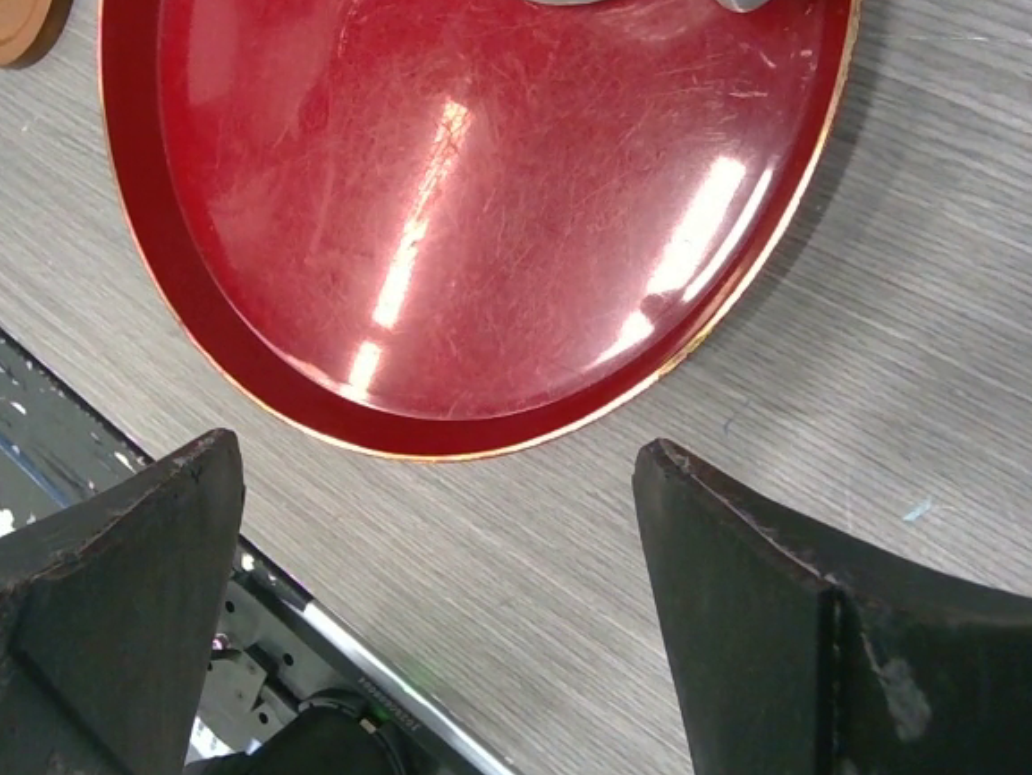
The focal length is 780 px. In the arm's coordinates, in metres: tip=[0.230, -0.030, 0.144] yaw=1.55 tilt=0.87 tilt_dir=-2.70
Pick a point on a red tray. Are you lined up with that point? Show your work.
Red tray: at (294, 194)
Going straight down, the gripper lands at: (612, 376)
Gap right in the picture ≈ -0.143 m
Gap up in the picture ≈ 0.067 m
Picture right, in the arm's axes = (cos(yaw), sin(yaw)) = (cos(1.55), sin(1.55)) = (0.021, 1.000)
Picture up, in the arm's axes = (-sin(yaw), cos(yaw)) = (-1.000, 0.021)
Move = gap right × picture right + gap up × picture up = -0.143 × (0.021, 1.000) + 0.067 × (-1.000, 0.021) = (-0.070, -0.142) m
Target = tip + move = (0.230, -0.030) + (-0.070, -0.142) = (0.160, -0.172) m
Length of the move = √((-0.070)² + (-0.142)²) = 0.158 m
Lined up (within 0.02 m)? 0.158 ≥ 0.02, so no
